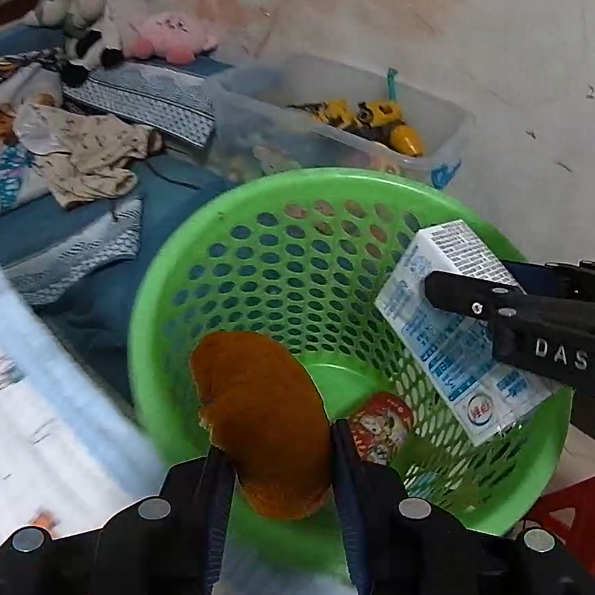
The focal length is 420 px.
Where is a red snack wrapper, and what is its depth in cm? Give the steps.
Position in the image: (380, 426)
Opposite edges: (360, 406), (400, 448)
Size in pixels = sqrt((400 - 360)^2 + (448 - 406)^2) = 58 px
Actual size ≈ 5.6 cm
Depth = focal length * actual size / size in pixels = 420 * 5.6 / 58 = 40.6 cm
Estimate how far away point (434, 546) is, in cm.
6.4
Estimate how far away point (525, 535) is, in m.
0.06
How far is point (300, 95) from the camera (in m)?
0.86
